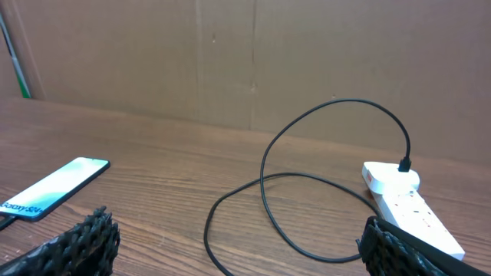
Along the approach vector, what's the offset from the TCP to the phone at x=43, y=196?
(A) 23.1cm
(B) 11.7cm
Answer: A
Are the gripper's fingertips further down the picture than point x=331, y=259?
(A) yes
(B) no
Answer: B
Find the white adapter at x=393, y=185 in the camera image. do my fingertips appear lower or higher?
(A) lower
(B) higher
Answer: A
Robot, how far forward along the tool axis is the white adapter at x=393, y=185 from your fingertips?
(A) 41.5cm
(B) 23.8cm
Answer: B
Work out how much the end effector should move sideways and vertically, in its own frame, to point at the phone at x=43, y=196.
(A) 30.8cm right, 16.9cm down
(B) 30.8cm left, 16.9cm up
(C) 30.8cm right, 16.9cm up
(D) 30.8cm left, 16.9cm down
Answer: D
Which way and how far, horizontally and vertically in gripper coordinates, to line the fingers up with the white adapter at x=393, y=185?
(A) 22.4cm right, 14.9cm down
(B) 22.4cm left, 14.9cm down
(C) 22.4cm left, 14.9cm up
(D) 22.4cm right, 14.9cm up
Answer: A
